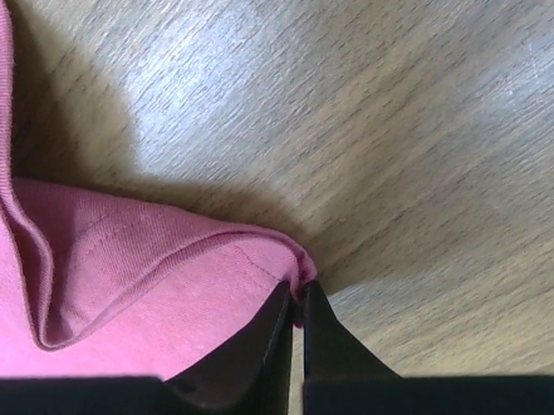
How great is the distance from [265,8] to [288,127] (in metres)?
0.028

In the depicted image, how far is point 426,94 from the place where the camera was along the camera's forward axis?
0.373ft

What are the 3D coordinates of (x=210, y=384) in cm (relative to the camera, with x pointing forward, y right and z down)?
(7.6, -1.0, 2.7)

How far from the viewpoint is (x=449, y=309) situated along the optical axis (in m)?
0.144

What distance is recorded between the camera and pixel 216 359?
8.9cm

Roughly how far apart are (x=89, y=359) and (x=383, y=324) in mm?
112

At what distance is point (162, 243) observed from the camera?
0.463 ft

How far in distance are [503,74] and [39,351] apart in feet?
0.606

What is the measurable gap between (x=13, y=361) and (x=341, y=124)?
16.5 centimetres

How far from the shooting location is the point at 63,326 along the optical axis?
0.161 m

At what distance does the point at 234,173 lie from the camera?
0.443ft

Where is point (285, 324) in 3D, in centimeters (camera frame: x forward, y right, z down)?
(10.7, 0.2, 2.6)

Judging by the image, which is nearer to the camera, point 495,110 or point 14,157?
point 495,110

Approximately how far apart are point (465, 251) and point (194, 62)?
8.7cm

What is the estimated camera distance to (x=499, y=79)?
0.108 metres

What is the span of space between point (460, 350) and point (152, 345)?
0.107 meters

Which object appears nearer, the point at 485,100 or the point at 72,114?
the point at 485,100

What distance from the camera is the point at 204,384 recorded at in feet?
0.249

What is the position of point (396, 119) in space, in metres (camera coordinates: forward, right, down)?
(0.118, 0.029, -0.021)

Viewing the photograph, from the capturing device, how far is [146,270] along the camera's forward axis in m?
0.144

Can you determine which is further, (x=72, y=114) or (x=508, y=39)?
(x=72, y=114)
